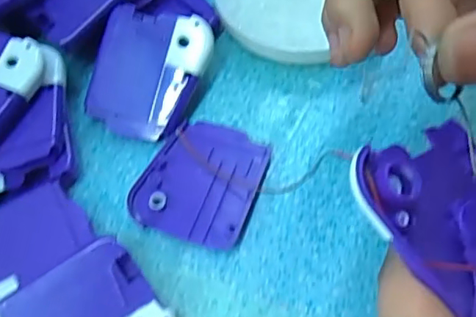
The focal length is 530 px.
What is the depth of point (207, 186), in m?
0.24
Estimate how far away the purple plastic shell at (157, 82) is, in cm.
25.8
